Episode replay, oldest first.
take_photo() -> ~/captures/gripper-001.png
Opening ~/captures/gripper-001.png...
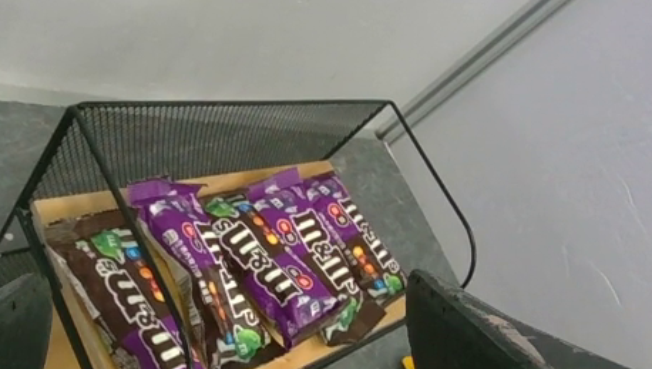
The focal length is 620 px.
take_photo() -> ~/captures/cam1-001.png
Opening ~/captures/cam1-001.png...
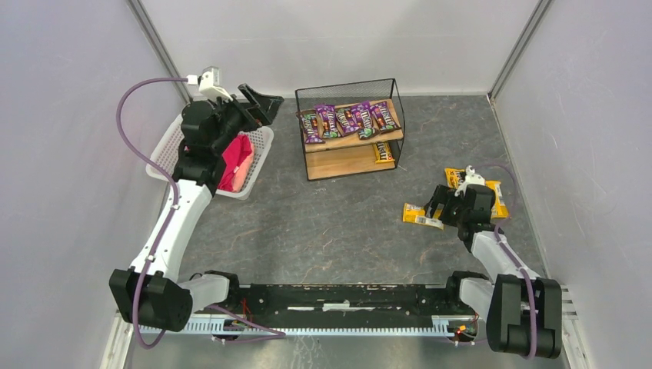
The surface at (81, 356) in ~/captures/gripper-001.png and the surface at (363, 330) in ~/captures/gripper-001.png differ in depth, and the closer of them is the surface at (81, 356) in ~/captures/gripper-001.png.
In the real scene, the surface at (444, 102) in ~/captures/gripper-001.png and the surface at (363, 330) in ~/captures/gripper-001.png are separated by 62.1 centimeters, point to point.
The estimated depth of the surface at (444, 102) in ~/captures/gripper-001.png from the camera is 99.8 centimeters.
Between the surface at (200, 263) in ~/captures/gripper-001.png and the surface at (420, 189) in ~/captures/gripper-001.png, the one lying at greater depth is the surface at (420, 189) in ~/captures/gripper-001.png.
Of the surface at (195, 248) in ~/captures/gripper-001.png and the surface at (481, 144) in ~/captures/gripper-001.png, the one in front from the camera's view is the surface at (195, 248) in ~/captures/gripper-001.png.
